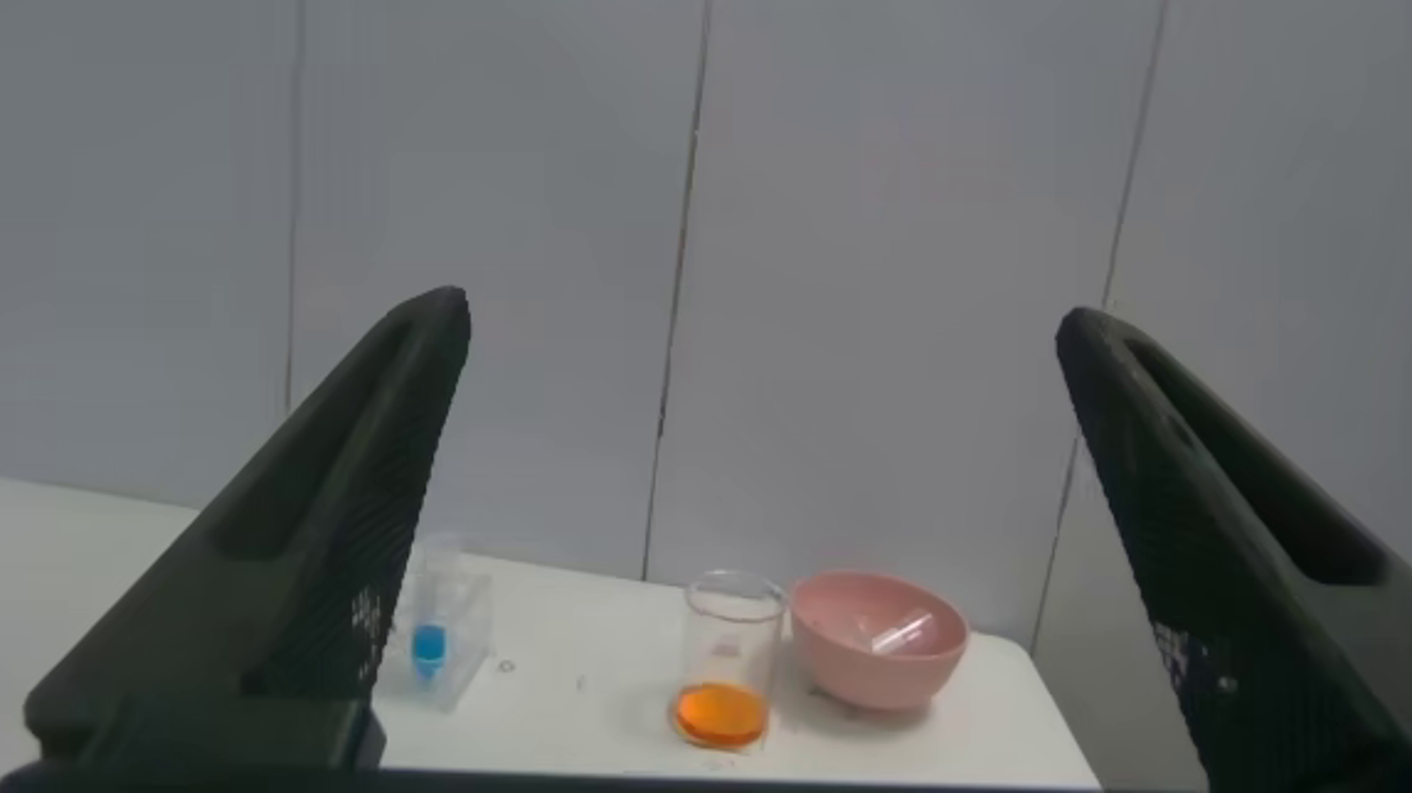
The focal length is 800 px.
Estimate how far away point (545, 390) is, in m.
0.808
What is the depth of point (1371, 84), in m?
0.680
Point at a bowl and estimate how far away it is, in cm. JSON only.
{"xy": [846, 604], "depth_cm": 73.0}
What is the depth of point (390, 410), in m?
0.088
